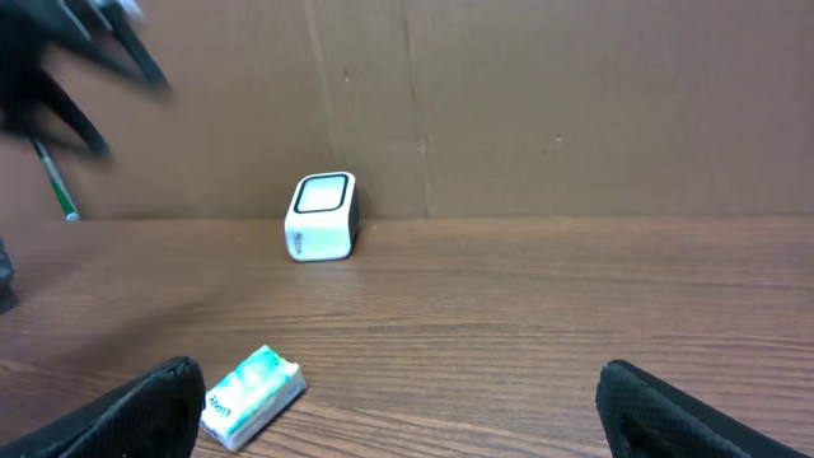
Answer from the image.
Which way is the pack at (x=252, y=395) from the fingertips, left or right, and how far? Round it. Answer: 12 cm to the left.
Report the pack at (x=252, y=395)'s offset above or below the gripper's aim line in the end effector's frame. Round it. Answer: 18 cm down.
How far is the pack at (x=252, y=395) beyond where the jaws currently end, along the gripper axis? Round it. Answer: Roughly 16 cm.
